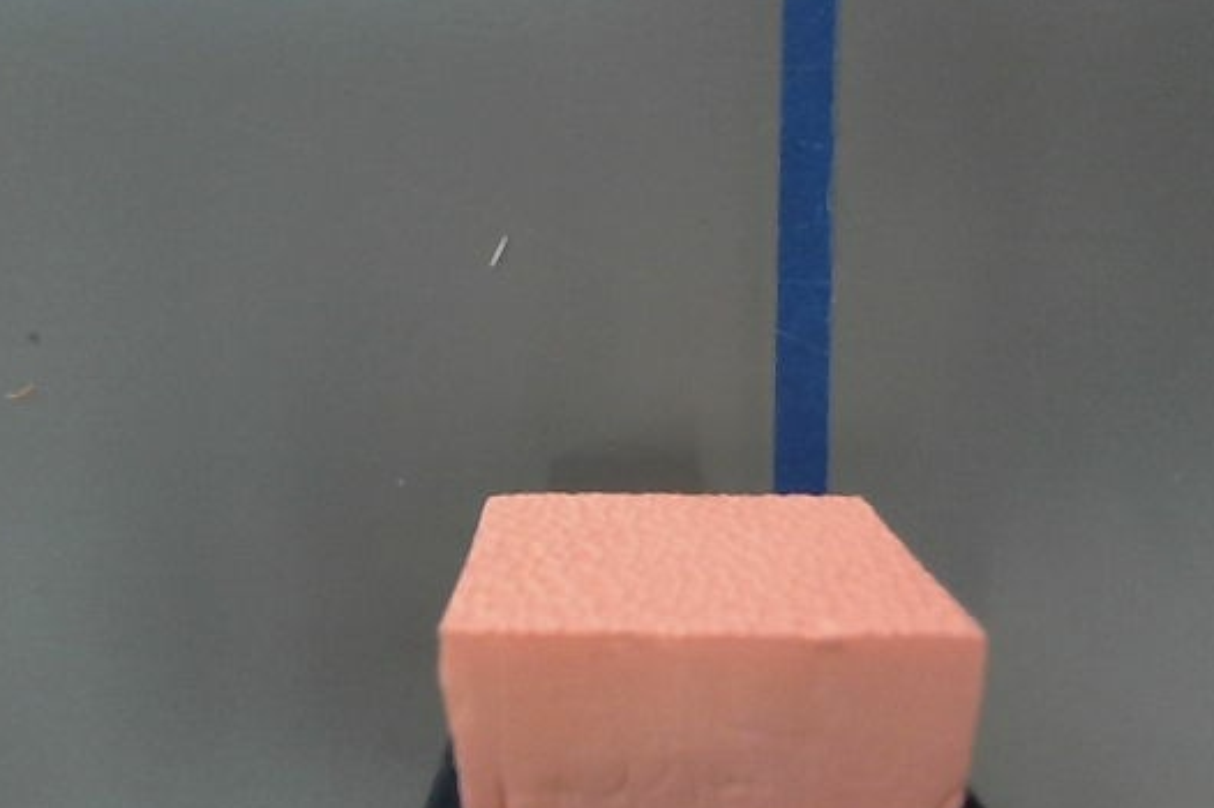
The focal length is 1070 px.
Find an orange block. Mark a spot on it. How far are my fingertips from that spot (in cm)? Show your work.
Where the fingertips would meet: at (687, 784), depth ≈ 16.0 cm
Orange block: at (712, 696), depth ≈ 11.8 cm
Forward = object depth - fingertip depth = 11.8 - 16.0 = -4.2 cm
Right of the fingertips ≈ -0.1 cm
Down from the fingertips ≈ -2.5 cm
Straight-line distance = sqrt(forward^2 + right^2 + down^2) = sqrt((-4.2)^2 + (-0.1)^2 + (-2.5)^2) = 4.9 cm
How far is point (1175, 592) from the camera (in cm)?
19.9
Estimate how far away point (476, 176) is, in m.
0.192
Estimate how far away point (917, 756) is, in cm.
11.9
